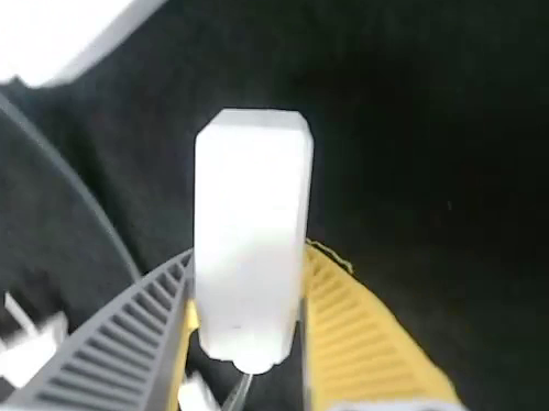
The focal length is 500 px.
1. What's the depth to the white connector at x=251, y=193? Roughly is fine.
10 cm
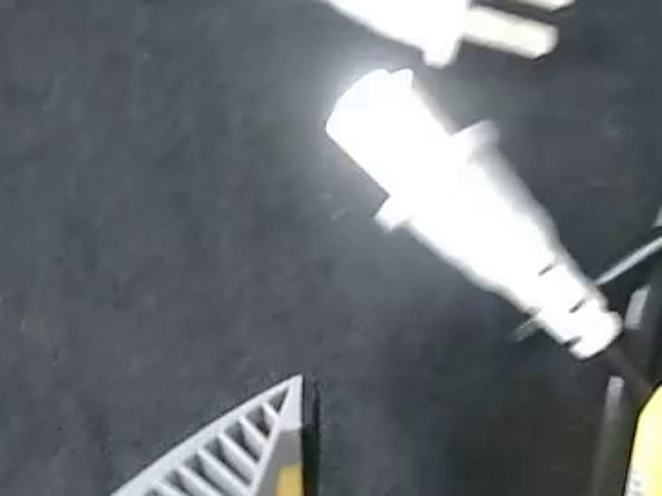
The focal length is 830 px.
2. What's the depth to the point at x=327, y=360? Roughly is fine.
15 cm
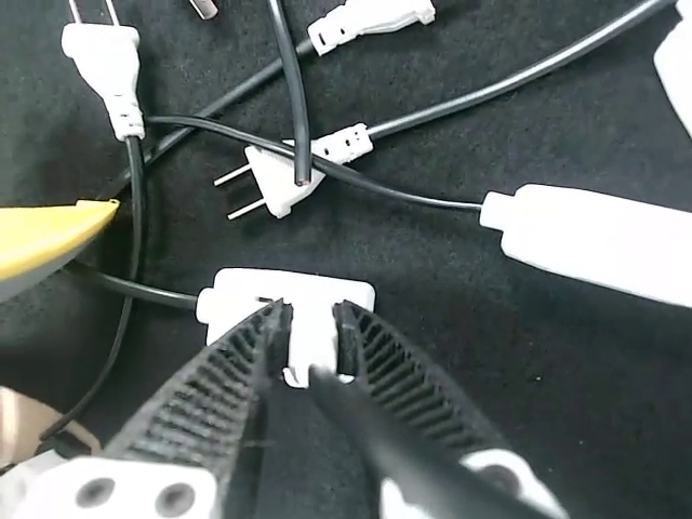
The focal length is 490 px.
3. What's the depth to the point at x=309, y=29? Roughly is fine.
16 cm
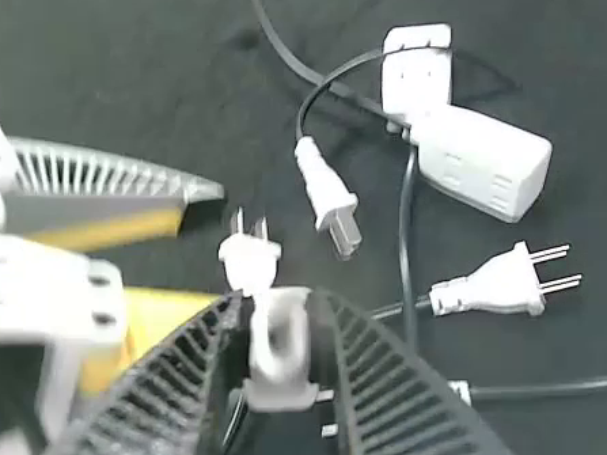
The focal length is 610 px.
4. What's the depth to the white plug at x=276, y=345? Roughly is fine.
12 cm
